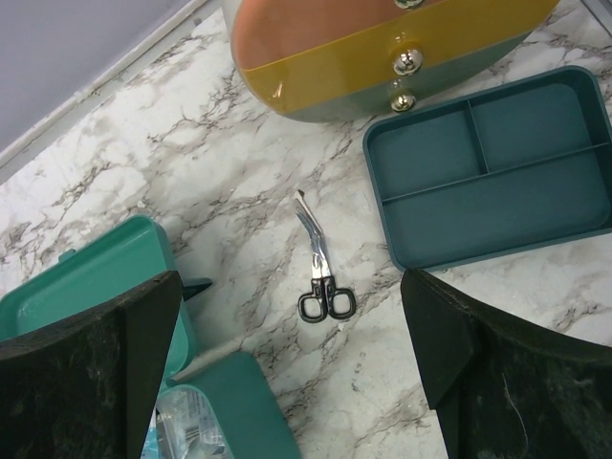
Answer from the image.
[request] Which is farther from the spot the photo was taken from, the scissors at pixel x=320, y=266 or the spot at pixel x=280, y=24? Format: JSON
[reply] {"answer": "scissors at pixel x=320, y=266"}
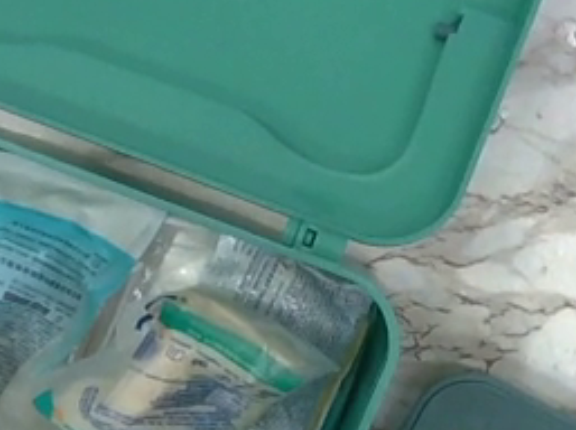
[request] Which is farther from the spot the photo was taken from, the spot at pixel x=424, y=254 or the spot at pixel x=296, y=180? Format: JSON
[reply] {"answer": "spot at pixel x=424, y=254"}
